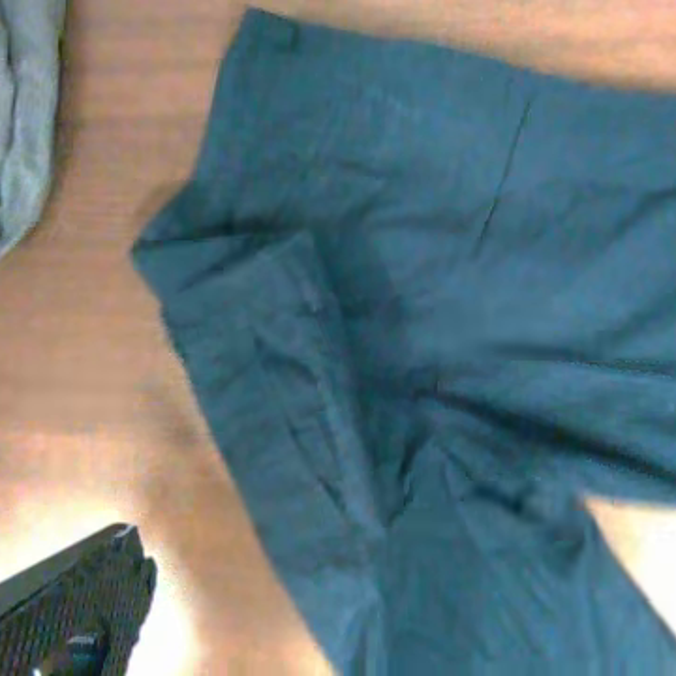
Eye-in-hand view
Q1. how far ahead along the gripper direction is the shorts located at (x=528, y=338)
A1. 33.5 centimetres.

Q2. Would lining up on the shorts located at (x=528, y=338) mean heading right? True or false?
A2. True.

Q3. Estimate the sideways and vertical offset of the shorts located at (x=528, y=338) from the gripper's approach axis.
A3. 7.1 centimetres right, 11.6 centimetres down.

